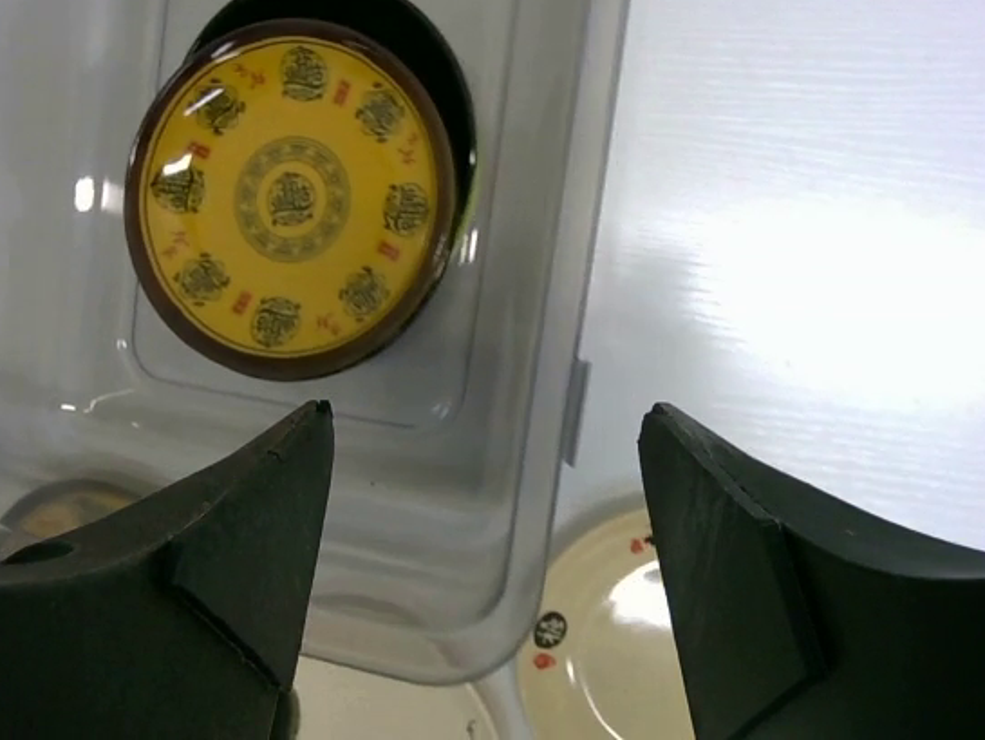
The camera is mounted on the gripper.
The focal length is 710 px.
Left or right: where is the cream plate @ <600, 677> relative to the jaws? Right
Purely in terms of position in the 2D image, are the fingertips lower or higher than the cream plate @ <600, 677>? Higher
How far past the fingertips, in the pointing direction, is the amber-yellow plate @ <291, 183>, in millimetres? 167 mm
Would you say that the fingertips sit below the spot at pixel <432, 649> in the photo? No
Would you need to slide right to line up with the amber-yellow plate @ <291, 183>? No
